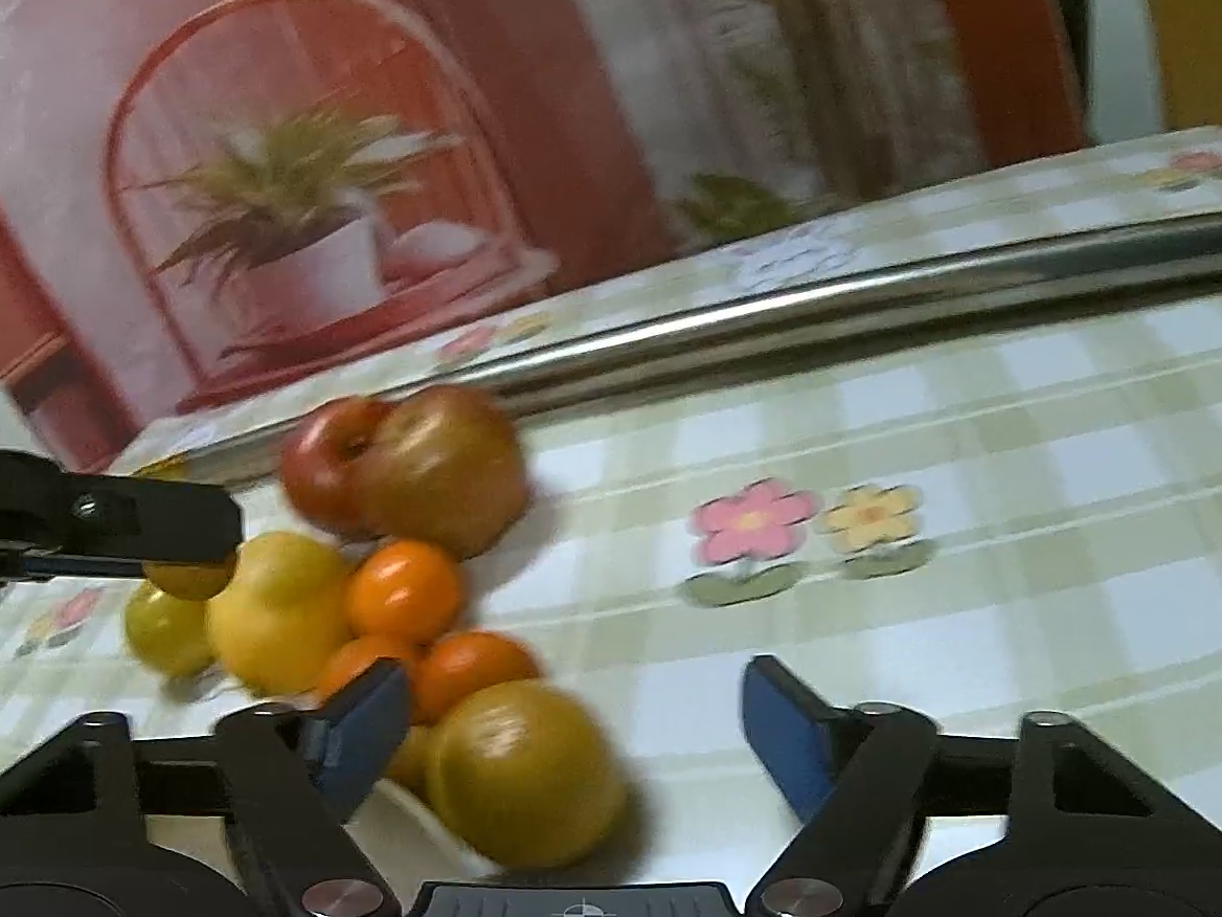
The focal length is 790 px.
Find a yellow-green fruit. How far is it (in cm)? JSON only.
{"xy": [165, 631], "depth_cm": 29.0}
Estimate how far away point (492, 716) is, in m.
0.173
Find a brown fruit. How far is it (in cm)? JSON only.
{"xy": [438, 475], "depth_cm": 27.2}
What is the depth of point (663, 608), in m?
0.238
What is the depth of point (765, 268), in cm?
39.9
